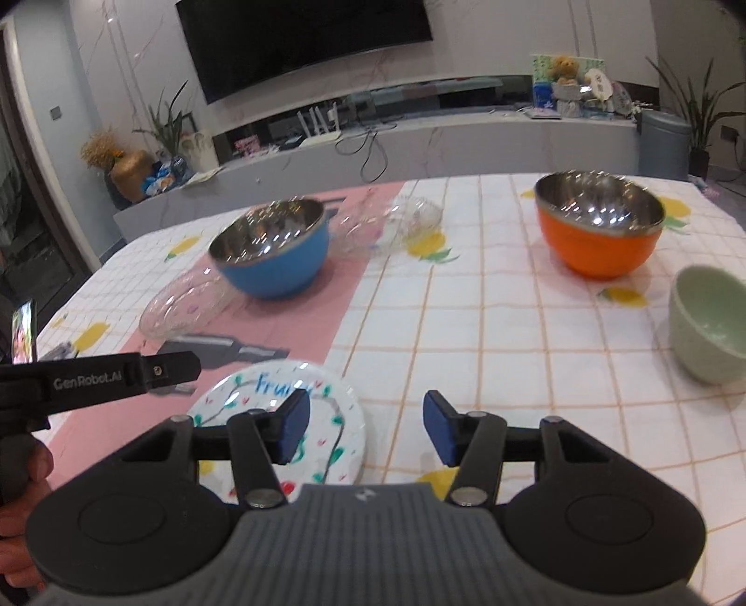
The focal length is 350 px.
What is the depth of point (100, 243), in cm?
202.0
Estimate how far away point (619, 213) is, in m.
0.249
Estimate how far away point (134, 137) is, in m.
1.749
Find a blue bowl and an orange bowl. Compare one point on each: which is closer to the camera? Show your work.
Blue bowl: pixel (286, 228), depth: about 35.9 cm
Orange bowl: pixel (623, 230), depth: about 19.7 cm
Compare the depths: 19.7 < 35.9
Closer to the camera: orange bowl
